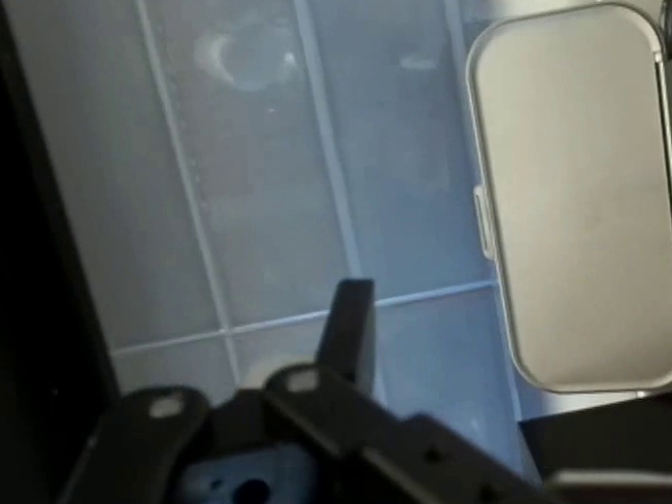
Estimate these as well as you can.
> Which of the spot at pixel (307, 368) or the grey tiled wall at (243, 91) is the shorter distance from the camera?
the spot at pixel (307, 368)
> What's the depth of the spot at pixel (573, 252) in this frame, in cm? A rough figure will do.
44 cm
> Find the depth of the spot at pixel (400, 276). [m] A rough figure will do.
0.57 m
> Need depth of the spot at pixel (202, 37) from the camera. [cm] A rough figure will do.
53 cm
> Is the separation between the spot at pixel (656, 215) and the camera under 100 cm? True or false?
true
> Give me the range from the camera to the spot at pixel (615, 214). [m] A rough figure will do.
0.43 m
